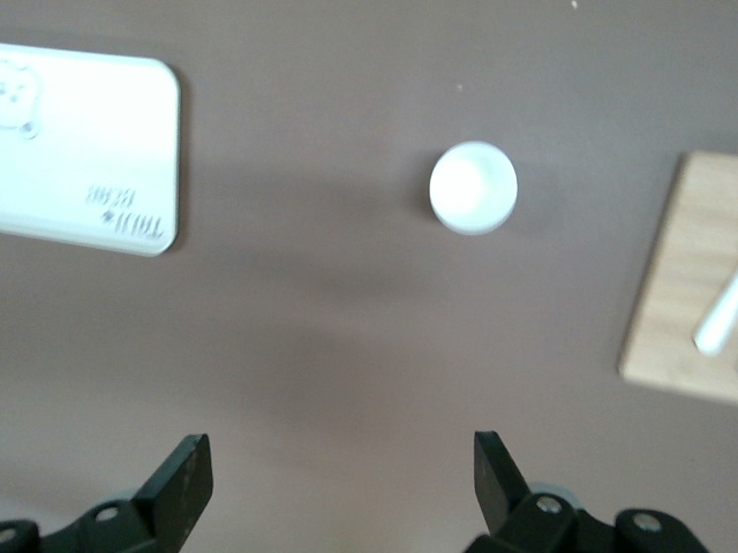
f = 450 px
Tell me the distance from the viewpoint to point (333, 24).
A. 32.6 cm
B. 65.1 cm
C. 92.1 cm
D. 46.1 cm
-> D
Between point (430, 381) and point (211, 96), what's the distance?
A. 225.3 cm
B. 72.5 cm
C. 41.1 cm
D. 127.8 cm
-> C
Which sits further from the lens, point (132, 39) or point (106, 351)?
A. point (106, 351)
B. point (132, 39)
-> A
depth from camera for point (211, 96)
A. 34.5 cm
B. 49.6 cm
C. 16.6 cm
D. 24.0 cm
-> B
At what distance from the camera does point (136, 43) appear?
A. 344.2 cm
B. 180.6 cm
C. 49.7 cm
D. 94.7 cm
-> C
